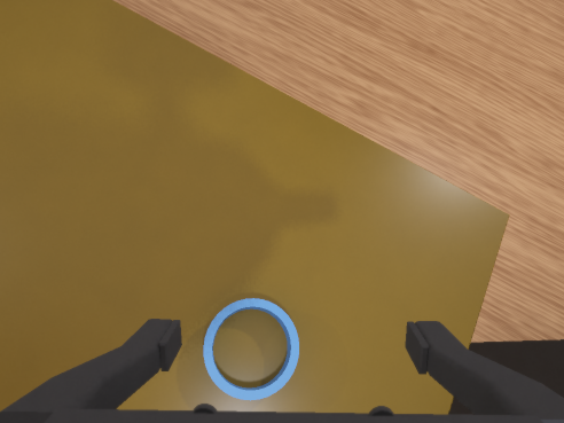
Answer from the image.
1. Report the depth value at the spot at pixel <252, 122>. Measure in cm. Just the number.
47.5
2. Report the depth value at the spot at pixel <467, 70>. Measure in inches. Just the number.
54.3
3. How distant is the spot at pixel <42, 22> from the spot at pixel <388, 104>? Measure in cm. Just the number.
104.3
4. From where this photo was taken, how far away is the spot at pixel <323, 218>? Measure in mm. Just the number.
443
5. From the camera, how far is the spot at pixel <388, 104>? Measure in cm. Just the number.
127.4
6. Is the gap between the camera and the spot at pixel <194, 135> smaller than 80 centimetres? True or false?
true
